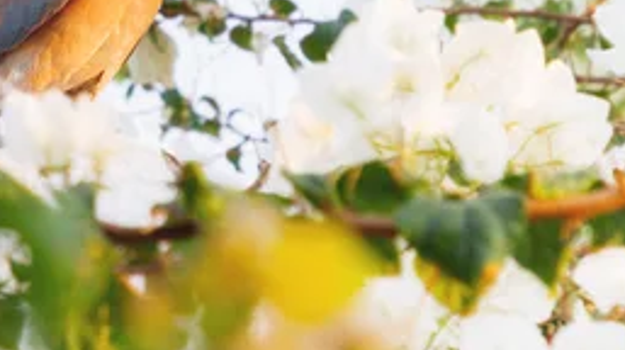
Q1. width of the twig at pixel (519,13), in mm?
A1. 6 millimeters

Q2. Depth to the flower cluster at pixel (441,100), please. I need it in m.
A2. 1.381 meters

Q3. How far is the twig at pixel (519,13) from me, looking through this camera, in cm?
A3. 152.0 centimeters

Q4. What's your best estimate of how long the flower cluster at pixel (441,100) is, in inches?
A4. 5.8 inches

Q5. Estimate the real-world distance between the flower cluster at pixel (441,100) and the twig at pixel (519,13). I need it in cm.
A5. 15.9 centimeters

